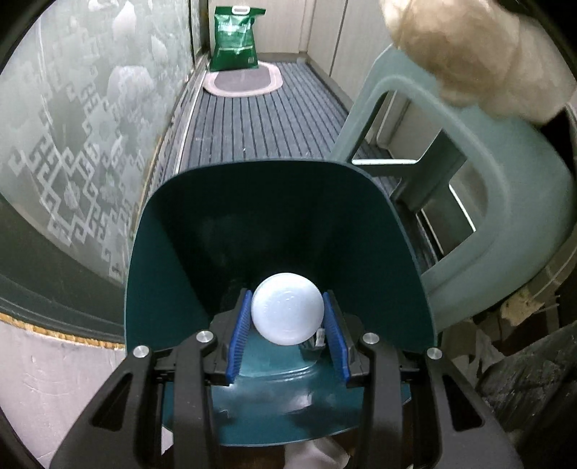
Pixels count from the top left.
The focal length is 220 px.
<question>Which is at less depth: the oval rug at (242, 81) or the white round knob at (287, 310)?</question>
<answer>The white round knob.</answer>
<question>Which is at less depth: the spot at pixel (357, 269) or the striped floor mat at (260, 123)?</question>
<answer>The spot at pixel (357, 269).</answer>
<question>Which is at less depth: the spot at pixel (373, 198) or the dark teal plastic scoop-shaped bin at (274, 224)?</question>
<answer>The spot at pixel (373, 198).</answer>
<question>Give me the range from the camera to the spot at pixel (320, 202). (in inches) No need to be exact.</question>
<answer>10 inches.</answer>
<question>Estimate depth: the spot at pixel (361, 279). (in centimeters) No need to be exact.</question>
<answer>24 centimeters.</answer>
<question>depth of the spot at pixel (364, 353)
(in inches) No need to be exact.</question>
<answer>3 inches.</answer>
